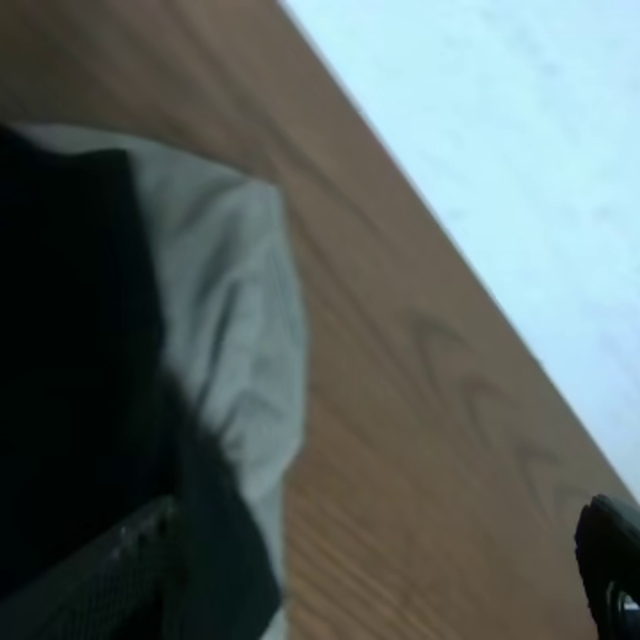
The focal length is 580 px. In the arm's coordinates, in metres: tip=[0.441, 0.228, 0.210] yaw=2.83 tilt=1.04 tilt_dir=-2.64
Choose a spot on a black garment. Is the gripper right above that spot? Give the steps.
Black garment: pixel (4, 429)
Where the gripper would land: (51, 484)
Error right in the image ≈ -0.014 m
Error up in the image ≈ 0.018 m
Image right, in the arm's axes = (cos(yaw), sin(yaw)) = (cos(2.83), sin(2.83)) = (-0.952, 0.307)
Image up, in the arm's axes = (-sin(yaw), cos(yaw)) = (-0.307, -0.952)
Move = error right · image right + error up · image up = -0.014 · (-0.952, 0.307) + 0.018 · (-0.307, -0.952) = (0.008, -0.021) m
Target = tip + move = (0.441, 0.228) + (0.008, -0.021) = (0.449, 0.207) m
Length of the move = √(0.008² + (-0.021)²) = 0.022 m
Lined up (within 0.02 m)? 0.022 ≥ 0.02, so no
